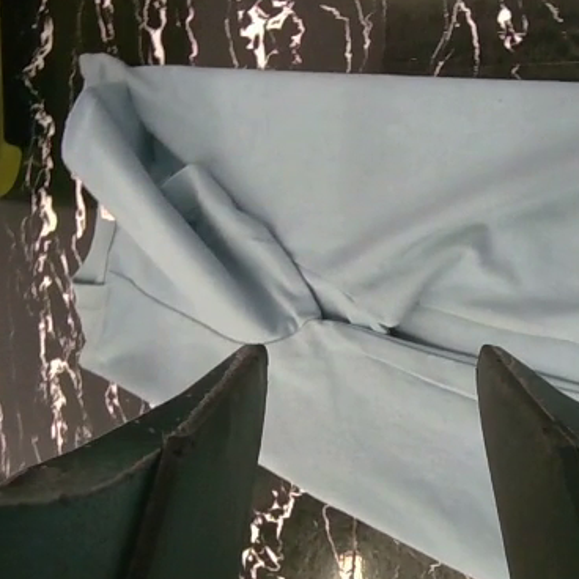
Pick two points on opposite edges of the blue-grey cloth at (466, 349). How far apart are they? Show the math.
Actual size: about 24.7 cm
Endpoints: (454, 566), (481, 80)
Size in pixels = sqrt((481 - 454)^2 + (566 - 80)^2) = 487 px
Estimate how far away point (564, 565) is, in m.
0.082
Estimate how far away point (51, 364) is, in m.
0.570
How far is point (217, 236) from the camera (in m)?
0.392
